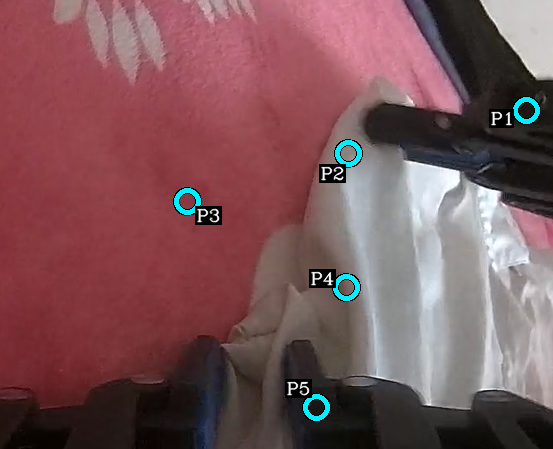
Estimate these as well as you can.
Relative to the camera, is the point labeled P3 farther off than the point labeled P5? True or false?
True
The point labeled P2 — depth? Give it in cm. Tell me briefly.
24.3 cm, roughly.
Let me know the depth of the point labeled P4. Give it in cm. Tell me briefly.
Looks like 18.1 cm.
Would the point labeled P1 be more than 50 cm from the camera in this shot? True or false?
False
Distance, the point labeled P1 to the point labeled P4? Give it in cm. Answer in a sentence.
It's about 8.7 cm.
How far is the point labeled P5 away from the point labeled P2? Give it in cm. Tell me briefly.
Approximately 15.2 cm.
